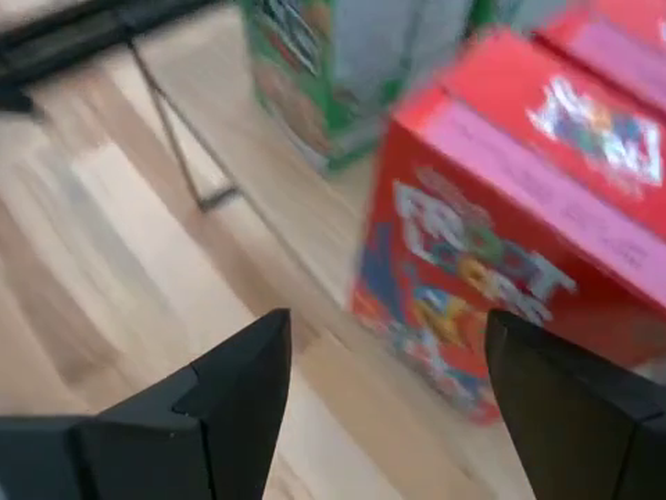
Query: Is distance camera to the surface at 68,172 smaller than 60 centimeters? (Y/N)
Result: Y
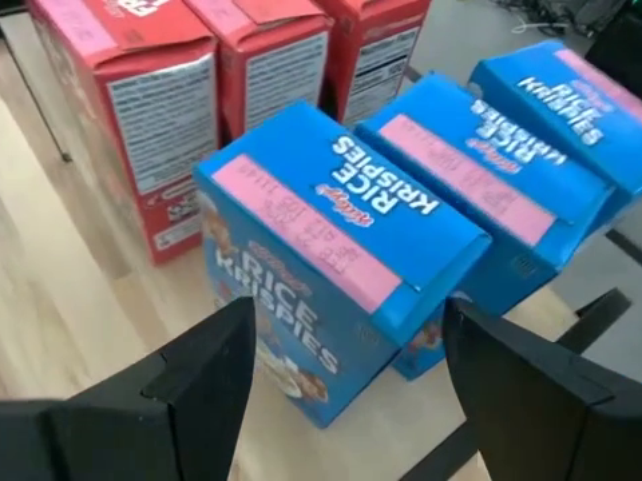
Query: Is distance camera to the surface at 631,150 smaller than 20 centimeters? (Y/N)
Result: Y
